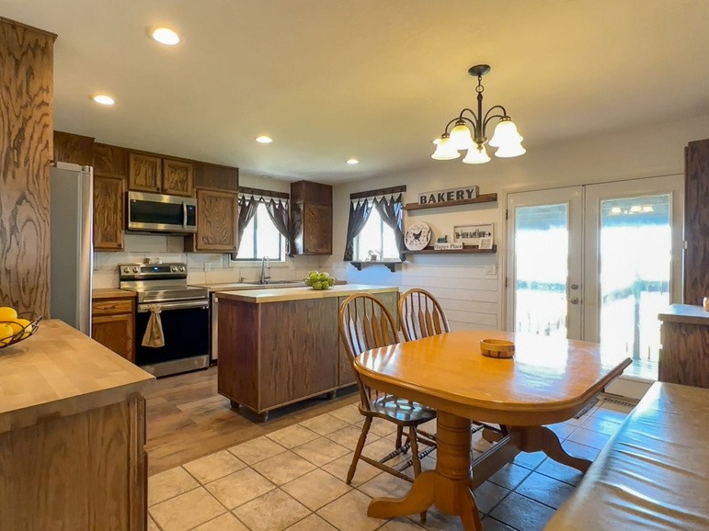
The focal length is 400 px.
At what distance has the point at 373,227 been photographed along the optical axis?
5547mm

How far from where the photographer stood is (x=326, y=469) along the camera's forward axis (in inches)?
88.9

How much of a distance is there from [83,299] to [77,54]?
1.35m

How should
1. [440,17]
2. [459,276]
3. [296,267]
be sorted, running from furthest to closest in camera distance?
[296,267]
[459,276]
[440,17]

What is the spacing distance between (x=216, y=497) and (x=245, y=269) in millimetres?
3657

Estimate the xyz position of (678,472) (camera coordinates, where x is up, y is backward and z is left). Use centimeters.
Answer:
(-69, -138, -108)

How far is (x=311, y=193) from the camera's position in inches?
226

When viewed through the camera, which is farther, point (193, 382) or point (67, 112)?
point (193, 382)

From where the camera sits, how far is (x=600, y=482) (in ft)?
4.34

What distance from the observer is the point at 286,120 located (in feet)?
10.5

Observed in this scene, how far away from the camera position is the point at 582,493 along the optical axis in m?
1.26

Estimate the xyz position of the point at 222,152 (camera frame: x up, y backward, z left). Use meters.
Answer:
(1.20, -4.17, 1.41)

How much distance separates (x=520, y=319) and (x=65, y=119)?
4.55m

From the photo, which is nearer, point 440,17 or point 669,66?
point 440,17

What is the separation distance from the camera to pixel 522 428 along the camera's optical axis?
7.34 feet

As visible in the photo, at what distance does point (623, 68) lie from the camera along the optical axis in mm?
2365

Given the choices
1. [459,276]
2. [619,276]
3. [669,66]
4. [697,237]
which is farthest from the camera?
[459,276]

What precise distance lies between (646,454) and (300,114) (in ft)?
9.35

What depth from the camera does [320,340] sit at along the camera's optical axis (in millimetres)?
3251

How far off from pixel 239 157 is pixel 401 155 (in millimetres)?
1793

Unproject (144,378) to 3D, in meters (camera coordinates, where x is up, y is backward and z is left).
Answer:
(-0.29, -1.00, 0.54)

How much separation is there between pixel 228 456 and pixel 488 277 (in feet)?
10.3

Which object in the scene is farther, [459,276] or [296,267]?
[296,267]
